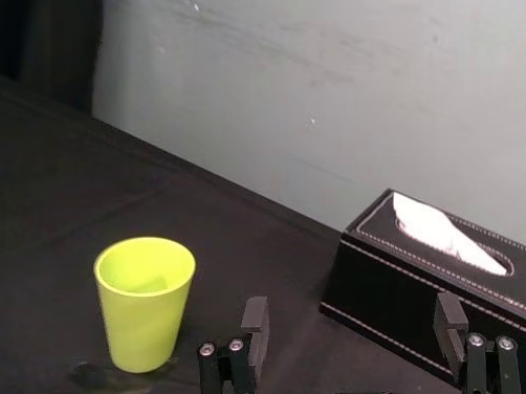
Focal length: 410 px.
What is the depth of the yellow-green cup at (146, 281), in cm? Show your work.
Physical span ≈ 9.4 cm
Endpoints: (138, 238), (163, 363)
Apparent span = √((163 − 138)² + (363 − 238)²) = 127 px
Depth = focal length × physical span ÷ apparent span = 410 × 9.4 ÷ 127 = 30.3 cm
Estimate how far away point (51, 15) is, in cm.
82.9
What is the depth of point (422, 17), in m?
0.666
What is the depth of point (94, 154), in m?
0.567
